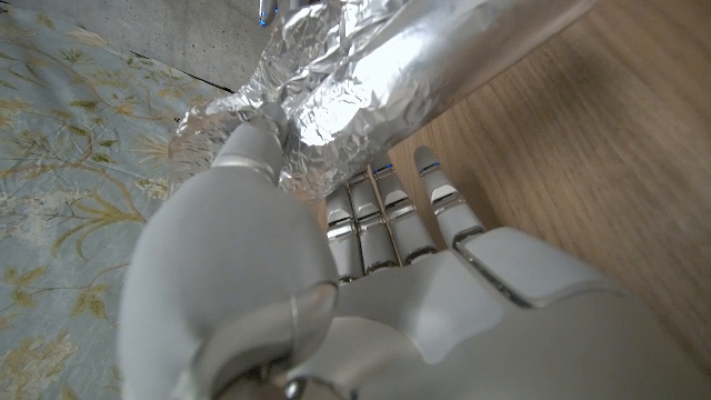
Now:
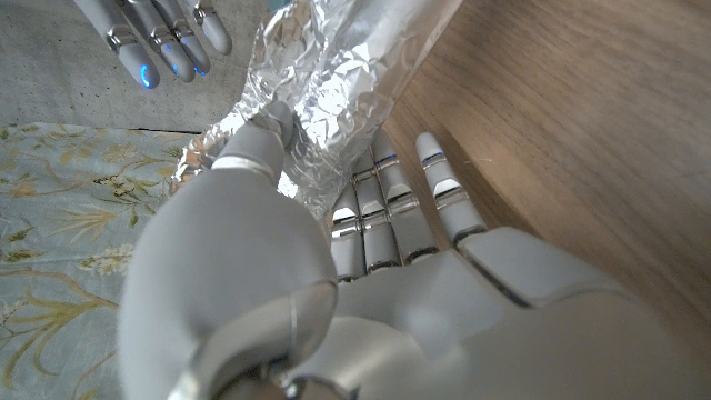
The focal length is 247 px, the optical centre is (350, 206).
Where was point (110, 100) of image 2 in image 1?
[211, 57]
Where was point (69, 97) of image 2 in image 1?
[183, 45]
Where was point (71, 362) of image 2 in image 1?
[100, 256]
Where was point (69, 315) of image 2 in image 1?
[114, 218]
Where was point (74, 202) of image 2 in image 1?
[154, 131]
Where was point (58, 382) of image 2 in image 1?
[86, 267]
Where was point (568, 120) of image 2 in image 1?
[566, 242]
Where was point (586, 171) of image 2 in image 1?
hidden
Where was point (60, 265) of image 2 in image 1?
[124, 176]
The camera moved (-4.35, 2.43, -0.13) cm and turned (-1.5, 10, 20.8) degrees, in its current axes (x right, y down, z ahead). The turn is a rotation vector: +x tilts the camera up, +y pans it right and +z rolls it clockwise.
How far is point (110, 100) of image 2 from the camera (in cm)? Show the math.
Same point in image 1: (211, 57)
Lens distortion: small, but non-square pixels can throw off triangulation
Estimated depth ≈ 77.6 cm
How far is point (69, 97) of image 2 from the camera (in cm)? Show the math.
Same point in image 1: (183, 45)
Lens distortion: small, but non-square pixels can throw off triangulation
Estimated depth ≈ 73.4 cm
